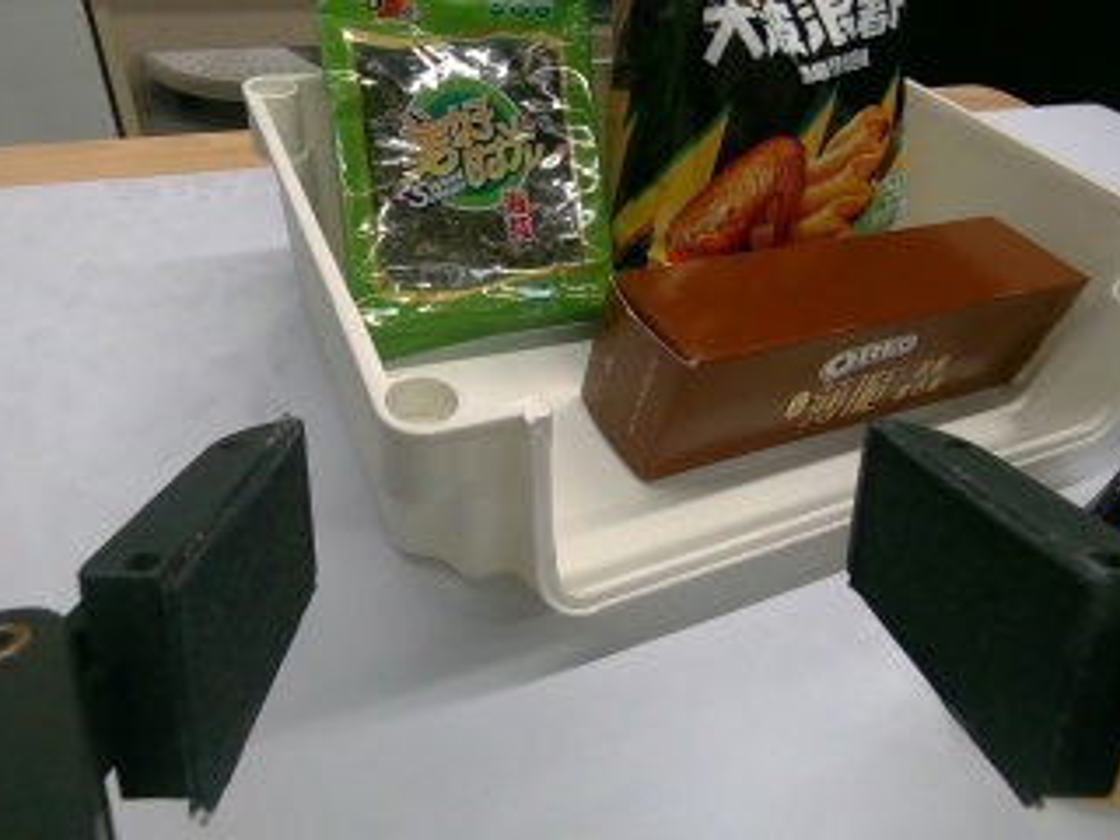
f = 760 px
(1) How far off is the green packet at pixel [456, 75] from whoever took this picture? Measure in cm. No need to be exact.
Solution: 28
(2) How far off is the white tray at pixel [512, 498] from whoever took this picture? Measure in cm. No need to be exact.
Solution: 18
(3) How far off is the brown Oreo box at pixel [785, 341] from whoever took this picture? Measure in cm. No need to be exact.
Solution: 23
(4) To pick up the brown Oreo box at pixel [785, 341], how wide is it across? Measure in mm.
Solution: 65
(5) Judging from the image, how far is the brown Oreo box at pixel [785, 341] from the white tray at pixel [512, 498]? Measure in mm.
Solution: 107
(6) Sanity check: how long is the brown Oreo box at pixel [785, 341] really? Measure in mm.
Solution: 190
